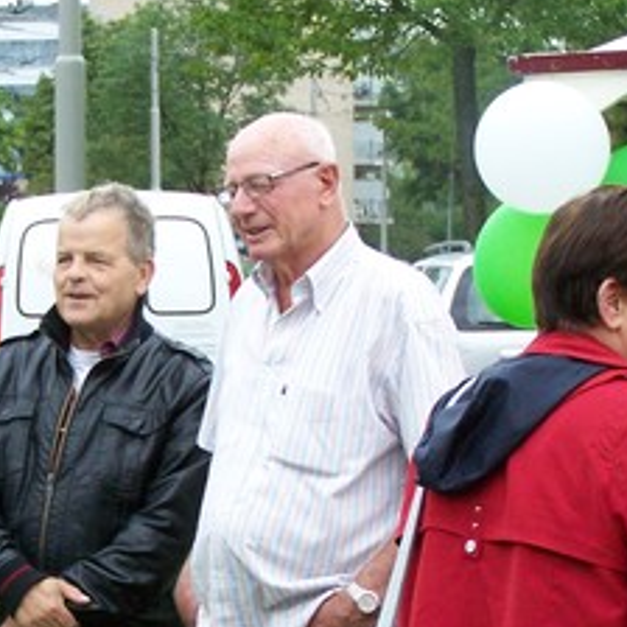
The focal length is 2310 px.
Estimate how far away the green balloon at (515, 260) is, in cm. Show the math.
Endpoints: (514, 208), (501, 320)
Actual span ≈ 27.2 cm
Span in pixels = √((514 - 501)² + (320 - 208)²) = 113 px
Distance from the camera = focal length · actual span / span in pixels = 2310 · 27.2 / 113 = 556.0 cm
